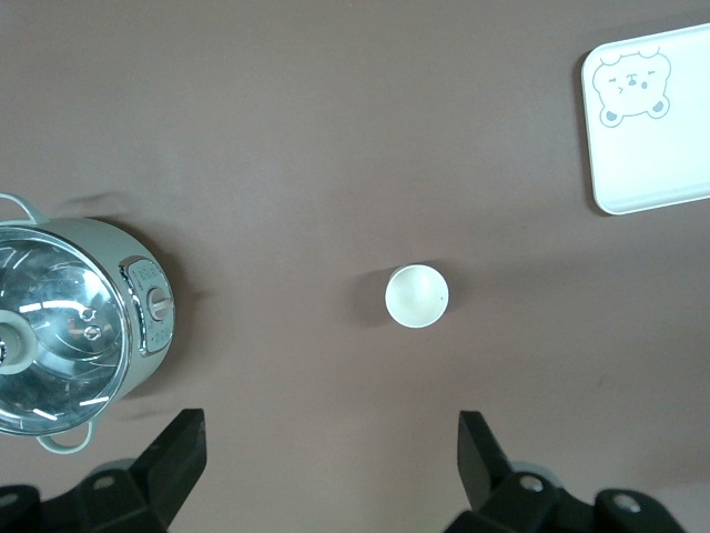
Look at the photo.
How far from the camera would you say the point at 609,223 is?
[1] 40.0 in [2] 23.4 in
2

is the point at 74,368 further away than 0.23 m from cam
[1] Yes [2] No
1

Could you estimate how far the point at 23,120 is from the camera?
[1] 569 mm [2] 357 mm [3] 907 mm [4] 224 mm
1

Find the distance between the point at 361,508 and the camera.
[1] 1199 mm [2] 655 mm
2

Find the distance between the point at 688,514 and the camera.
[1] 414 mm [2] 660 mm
2

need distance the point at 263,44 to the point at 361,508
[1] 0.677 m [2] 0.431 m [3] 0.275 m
1

